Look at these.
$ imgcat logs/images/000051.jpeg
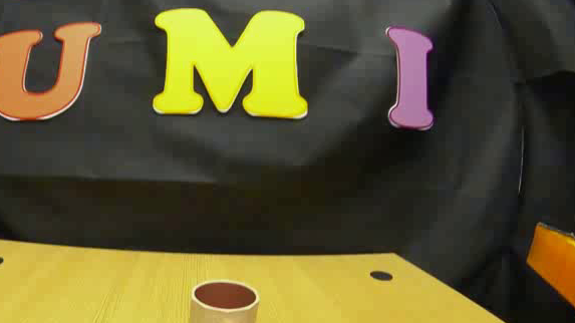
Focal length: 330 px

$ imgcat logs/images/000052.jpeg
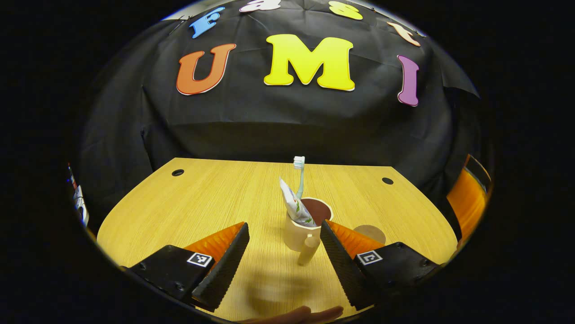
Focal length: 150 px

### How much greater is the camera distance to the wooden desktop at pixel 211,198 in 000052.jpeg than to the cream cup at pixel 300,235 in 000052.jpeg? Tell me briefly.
Around 6.1 inches, I think.

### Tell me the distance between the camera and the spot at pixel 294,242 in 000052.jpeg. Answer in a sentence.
I'd estimate 8.0 inches.

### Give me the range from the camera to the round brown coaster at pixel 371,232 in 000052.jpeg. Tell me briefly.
Depth: 9.7 inches.

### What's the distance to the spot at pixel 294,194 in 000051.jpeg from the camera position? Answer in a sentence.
It's 27.9 inches away.

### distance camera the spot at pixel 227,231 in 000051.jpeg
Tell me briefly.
Depth: 26.4 inches.

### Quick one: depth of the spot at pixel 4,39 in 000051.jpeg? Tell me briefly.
About 20.1 inches from the camera.

